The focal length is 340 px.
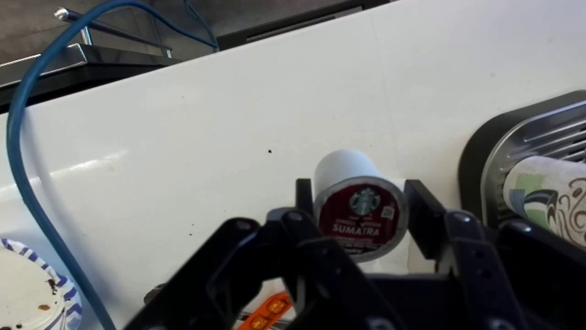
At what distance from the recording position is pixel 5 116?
0.27 metres

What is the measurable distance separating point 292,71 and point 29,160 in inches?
9.35

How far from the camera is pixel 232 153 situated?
315 millimetres

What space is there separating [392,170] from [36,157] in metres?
0.33

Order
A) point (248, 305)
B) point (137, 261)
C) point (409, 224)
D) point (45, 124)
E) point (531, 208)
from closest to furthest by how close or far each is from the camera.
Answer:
1. point (409, 224)
2. point (45, 124)
3. point (531, 208)
4. point (137, 261)
5. point (248, 305)

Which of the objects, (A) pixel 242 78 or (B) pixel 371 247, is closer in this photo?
(B) pixel 371 247

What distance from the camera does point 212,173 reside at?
31.7 cm

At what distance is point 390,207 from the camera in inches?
6.00

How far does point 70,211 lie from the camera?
0.996ft

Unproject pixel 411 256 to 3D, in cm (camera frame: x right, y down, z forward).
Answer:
(13.3, 10.4, 38.5)

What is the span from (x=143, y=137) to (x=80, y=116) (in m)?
0.05

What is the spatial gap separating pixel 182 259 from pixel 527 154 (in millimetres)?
357

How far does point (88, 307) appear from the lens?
328 millimetres

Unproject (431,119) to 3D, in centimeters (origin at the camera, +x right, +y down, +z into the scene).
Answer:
(13.9, -4.7, 34.2)

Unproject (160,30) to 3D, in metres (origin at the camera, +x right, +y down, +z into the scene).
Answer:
(-0.435, -0.438, 1.087)

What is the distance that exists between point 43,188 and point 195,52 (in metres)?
0.92

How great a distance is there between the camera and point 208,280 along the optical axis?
9.1 centimetres

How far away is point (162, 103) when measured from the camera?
11.51 inches

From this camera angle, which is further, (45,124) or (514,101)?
(514,101)

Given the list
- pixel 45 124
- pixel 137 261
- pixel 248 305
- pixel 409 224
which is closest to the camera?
pixel 409 224

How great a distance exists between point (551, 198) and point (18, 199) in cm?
45.4

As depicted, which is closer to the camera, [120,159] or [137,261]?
[120,159]

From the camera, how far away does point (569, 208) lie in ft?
0.86
